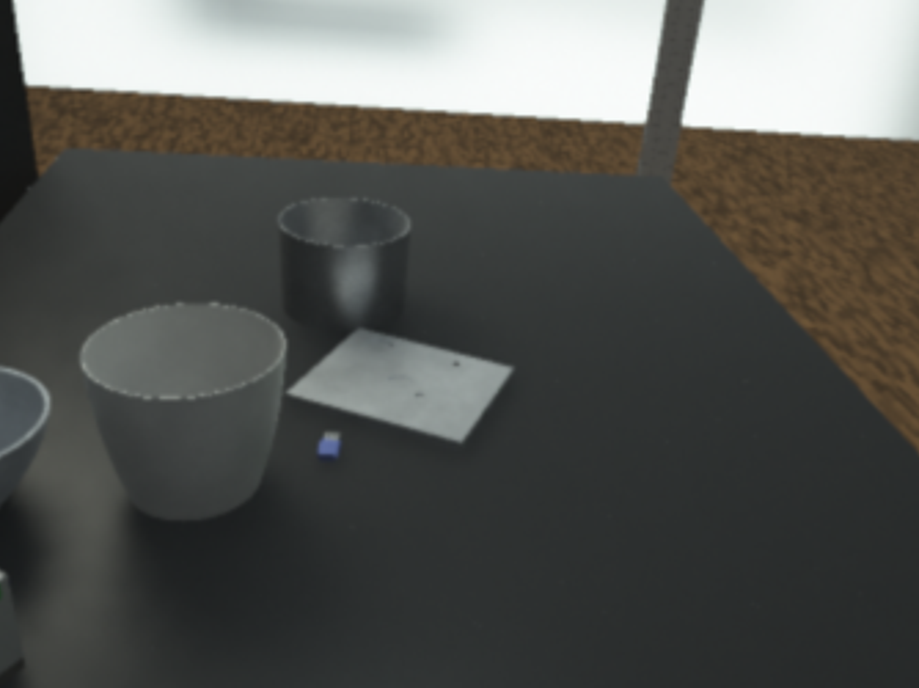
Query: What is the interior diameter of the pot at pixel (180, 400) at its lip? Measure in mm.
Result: 138 mm.
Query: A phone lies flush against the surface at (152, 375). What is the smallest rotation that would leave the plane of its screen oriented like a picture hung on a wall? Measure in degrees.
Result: 9°.
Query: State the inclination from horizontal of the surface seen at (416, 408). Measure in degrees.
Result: 0°.
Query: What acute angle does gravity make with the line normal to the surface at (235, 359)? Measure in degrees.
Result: 82°.
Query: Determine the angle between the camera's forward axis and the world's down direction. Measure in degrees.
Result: 61°.
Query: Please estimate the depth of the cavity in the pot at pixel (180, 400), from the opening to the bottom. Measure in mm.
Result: 116 mm.
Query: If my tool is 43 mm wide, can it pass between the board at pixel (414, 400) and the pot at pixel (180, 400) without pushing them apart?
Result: Yes.
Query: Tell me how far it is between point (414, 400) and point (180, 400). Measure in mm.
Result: 262 mm.
